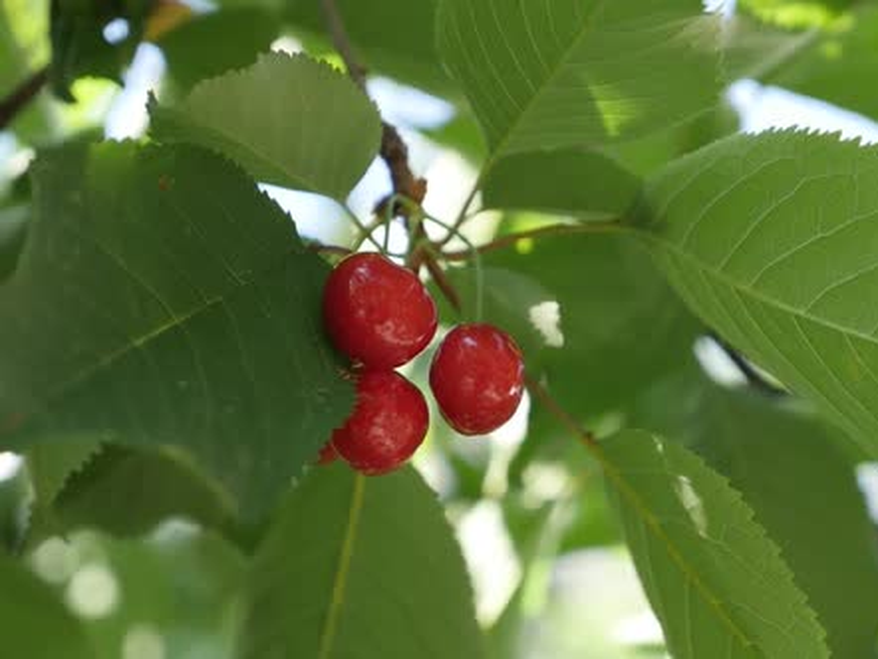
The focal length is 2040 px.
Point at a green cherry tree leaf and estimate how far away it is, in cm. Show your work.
Location: (281, 124)
Edge pixels: (151, 104), (378, 137)
Span in the image = √((378 - 151)² + (137 - 104)²) = 229 px
True span ≈ 3.9 cm
Distance = focal length × true span / span in the image = 2040 × 3.9 / 229 = 34.7 cm
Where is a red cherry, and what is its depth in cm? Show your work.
Location: (378, 312)
Edge pixels: (334, 268), (418, 352)
Span in the image = √((418 - 334)² + (352 - 268)²) = 119 px
True span ≈ 1.9 cm
Distance = focal length × true span / span in the image = 2040 × 1.9 / 119 = 32.6 cm
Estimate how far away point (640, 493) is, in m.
0.378
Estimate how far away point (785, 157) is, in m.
0.347
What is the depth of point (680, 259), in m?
0.364
